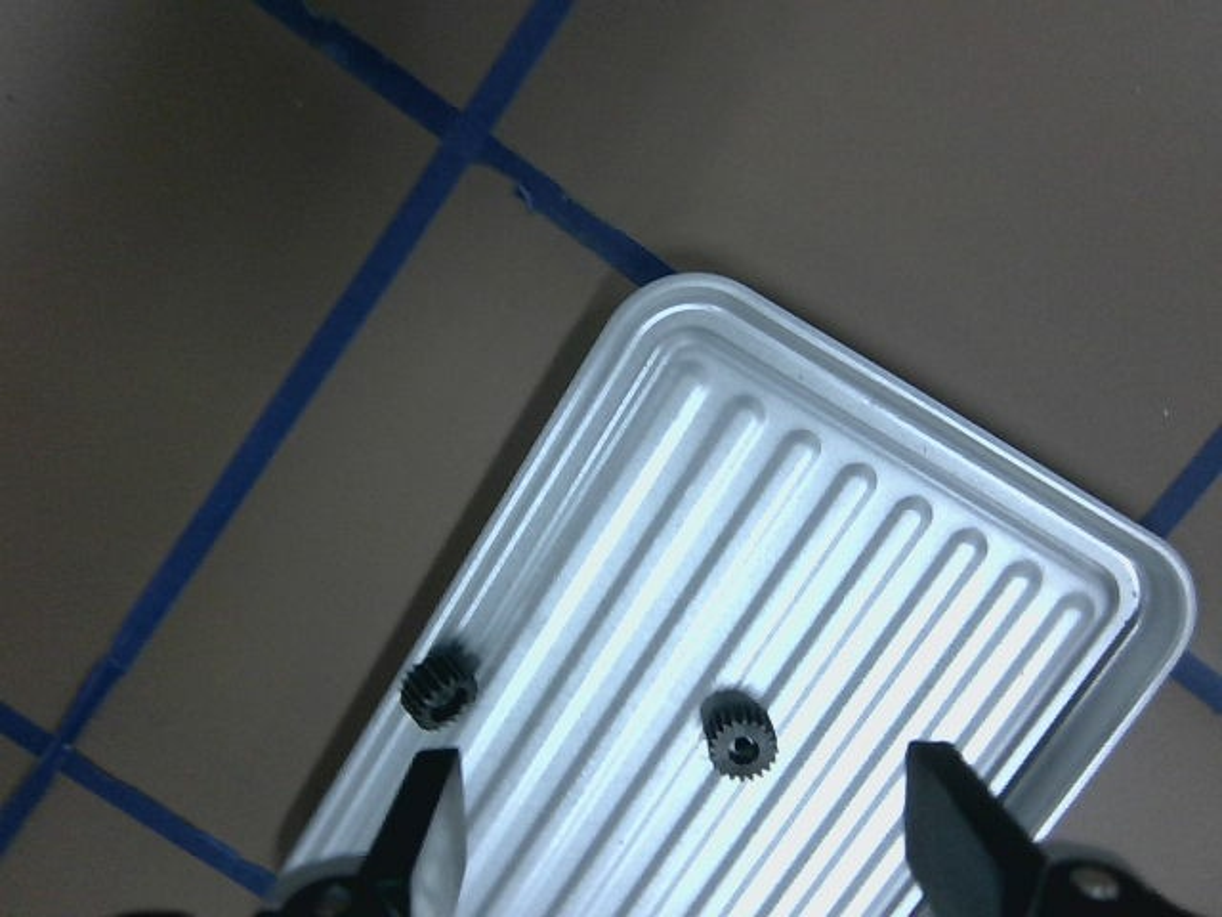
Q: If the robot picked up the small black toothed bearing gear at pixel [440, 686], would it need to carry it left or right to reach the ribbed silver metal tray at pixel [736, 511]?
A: right
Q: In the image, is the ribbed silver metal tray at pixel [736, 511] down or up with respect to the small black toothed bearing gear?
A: up
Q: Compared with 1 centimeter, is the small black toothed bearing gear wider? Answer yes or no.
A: yes
